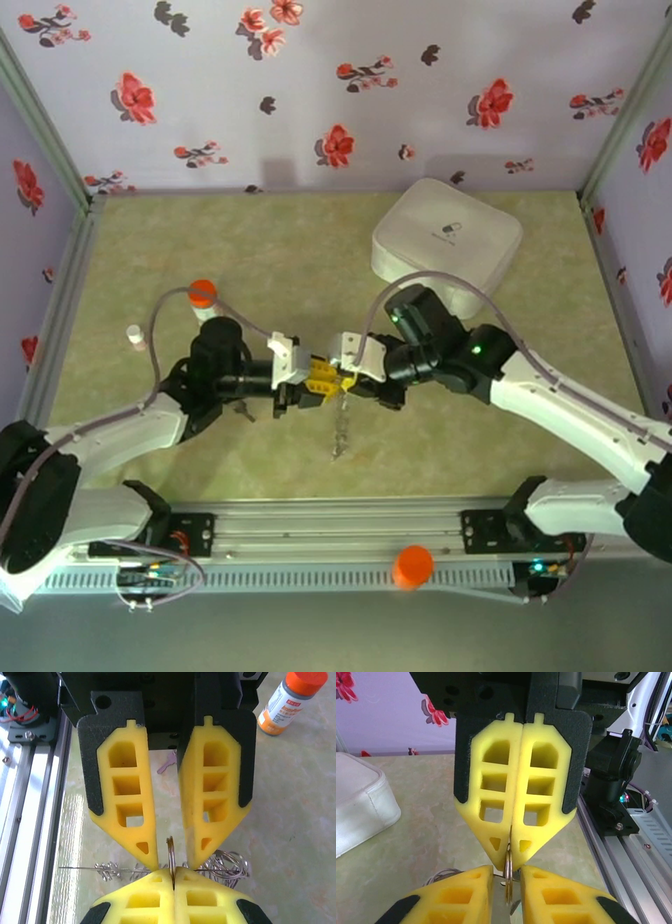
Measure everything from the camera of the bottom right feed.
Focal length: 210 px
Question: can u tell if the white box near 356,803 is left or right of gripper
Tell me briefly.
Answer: left

